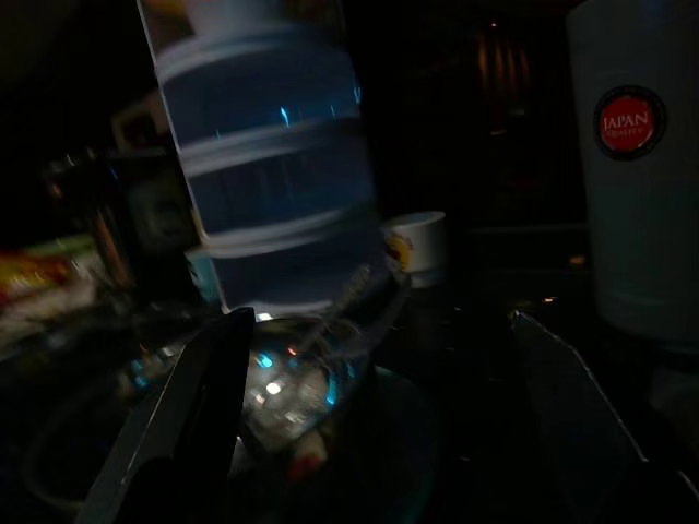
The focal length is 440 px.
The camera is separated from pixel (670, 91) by 27.3 centimeters.
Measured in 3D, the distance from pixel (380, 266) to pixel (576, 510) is 50.2 centimeters.
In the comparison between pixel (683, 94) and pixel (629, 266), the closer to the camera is pixel (683, 94).
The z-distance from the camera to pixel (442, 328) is 42.2 centimeters.
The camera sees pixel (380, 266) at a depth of 57.6 centimeters.
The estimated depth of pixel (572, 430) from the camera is 7.9 centimeters.
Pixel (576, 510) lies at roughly 7.5 centimeters from the camera.
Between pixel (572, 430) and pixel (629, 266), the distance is 30.2 centimeters.
